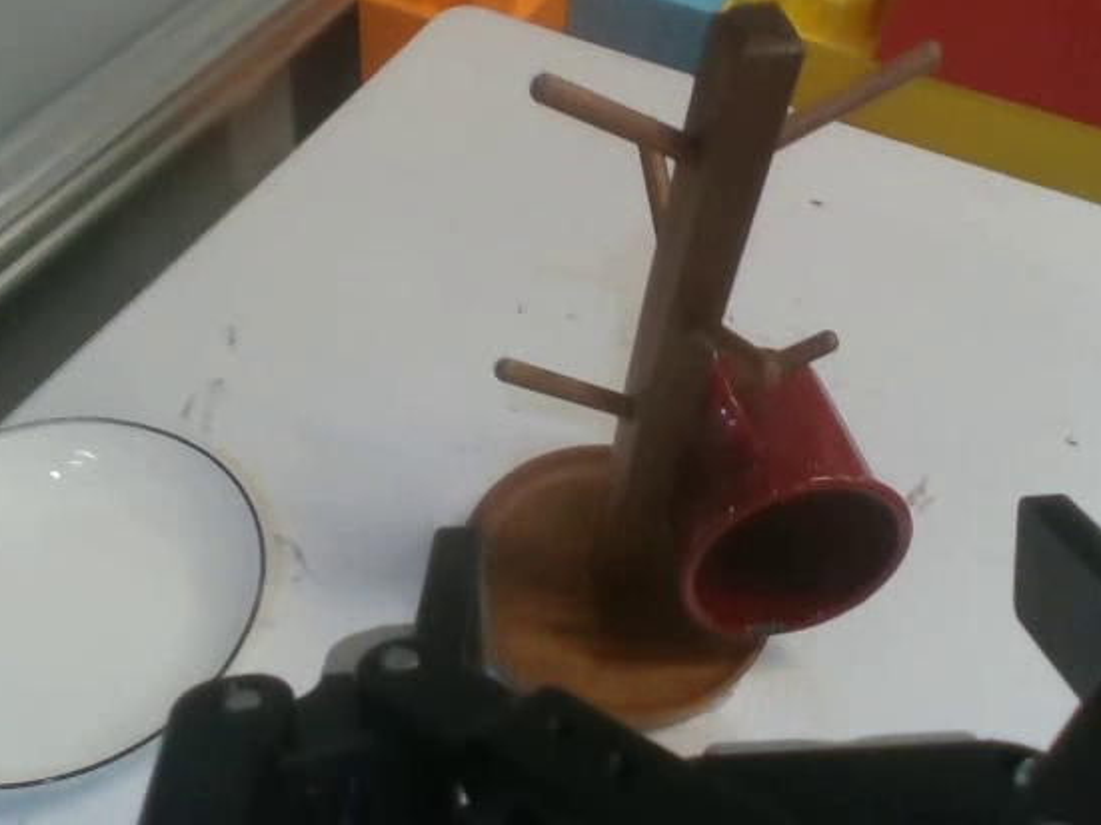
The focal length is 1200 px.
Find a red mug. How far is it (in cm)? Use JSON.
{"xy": [790, 526], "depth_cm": 55.9}
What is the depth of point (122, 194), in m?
0.872
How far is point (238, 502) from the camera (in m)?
0.556
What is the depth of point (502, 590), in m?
0.550
